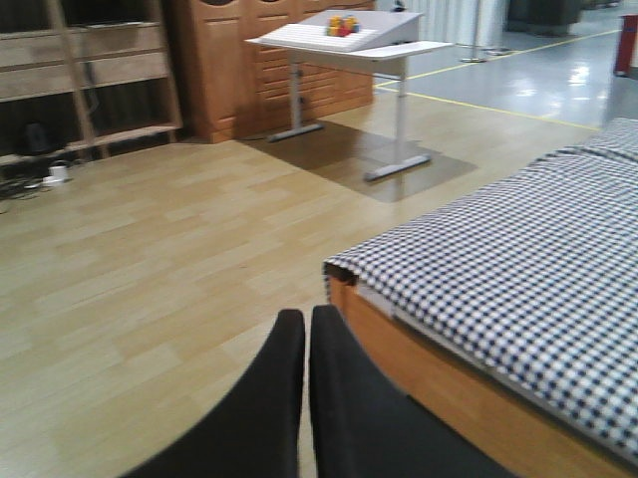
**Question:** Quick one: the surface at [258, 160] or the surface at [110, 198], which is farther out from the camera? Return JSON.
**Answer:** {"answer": "surface at [258, 160]"}

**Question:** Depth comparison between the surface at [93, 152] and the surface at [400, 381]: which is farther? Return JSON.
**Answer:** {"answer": "surface at [93, 152]"}

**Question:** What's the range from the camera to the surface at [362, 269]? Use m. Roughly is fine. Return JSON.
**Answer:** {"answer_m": 1.0}

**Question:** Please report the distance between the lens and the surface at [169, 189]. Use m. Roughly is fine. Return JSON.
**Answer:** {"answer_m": 2.7}

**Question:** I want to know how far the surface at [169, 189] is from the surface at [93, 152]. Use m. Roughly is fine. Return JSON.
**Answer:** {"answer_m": 0.8}

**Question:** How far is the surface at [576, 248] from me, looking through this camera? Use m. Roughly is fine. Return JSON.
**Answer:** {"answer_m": 1.0}

